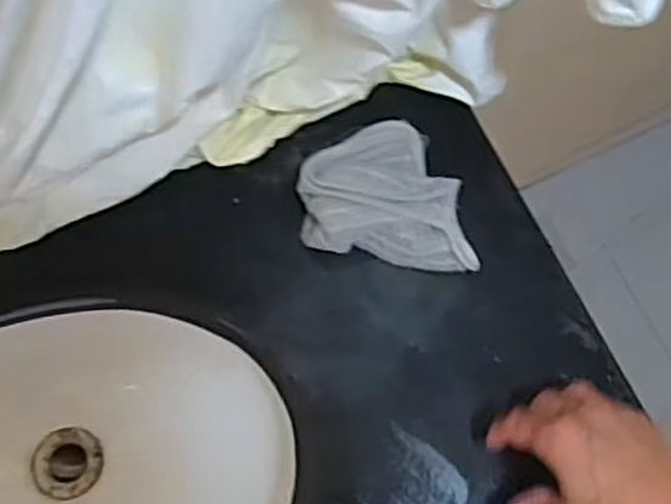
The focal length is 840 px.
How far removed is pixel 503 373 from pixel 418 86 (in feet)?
0.790

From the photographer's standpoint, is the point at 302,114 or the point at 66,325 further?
the point at 66,325

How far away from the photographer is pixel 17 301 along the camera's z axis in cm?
64.6

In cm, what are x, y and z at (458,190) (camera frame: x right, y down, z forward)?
(9.6, -4.8, 64.8)

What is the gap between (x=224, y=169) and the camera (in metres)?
0.665

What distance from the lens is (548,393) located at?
564 mm

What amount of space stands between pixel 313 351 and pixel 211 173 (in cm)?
16.2

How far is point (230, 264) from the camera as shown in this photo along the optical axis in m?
0.659

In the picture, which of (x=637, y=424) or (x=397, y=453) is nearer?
(x=637, y=424)

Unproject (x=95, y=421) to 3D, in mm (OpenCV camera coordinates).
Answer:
(-214, 151, 775)

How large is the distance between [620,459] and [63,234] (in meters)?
0.431

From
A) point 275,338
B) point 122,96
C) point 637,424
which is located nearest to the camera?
point 637,424

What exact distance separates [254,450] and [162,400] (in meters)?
0.096

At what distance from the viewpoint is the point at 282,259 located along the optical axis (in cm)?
65.6

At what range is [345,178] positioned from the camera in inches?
24.32

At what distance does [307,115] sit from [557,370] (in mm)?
279

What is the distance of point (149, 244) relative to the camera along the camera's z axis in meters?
0.660

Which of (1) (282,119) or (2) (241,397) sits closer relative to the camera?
(1) (282,119)

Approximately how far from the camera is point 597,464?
47.8cm

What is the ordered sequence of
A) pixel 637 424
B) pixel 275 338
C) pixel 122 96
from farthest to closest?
pixel 275 338 > pixel 122 96 > pixel 637 424

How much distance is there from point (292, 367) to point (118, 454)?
233 mm

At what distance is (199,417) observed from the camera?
78.8 centimetres

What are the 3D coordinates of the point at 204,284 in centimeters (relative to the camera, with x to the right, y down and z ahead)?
(-10.1, 2.4, 65.8)
